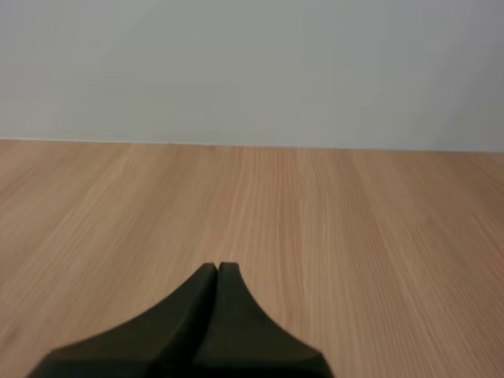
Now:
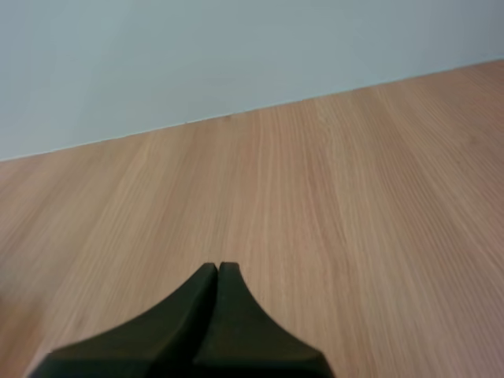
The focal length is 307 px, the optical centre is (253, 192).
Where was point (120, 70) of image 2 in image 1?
[118, 79]
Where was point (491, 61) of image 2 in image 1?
[453, 152]
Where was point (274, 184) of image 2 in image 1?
[245, 224]
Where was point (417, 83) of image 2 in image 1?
[390, 156]
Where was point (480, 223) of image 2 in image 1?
[425, 299]
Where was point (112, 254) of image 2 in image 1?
[66, 264]
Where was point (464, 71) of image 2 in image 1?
[430, 155]
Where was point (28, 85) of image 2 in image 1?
[17, 70]
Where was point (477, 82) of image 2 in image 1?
[439, 168]
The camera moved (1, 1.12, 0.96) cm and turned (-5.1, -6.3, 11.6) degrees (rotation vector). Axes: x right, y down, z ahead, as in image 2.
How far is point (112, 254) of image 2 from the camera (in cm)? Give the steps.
Match in image 1: (66, 264)
Lens distortion: small
With the camera's turn undone = (66, 264) rotated by (5.1, 6.3, -11.6) degrees = (126, 263)
Disparity in x = 126 - 112 = 14 px
Pixels from centre = 126 - 253 = -127 px
Depth = (focal length * move right - pixels from centre * move ahead) / disparity = (307 * 1 - (-127) * 0.96) / 14 = (307 - (-121.92)) / 14 = 428.92 / 14 = 30.6 cm
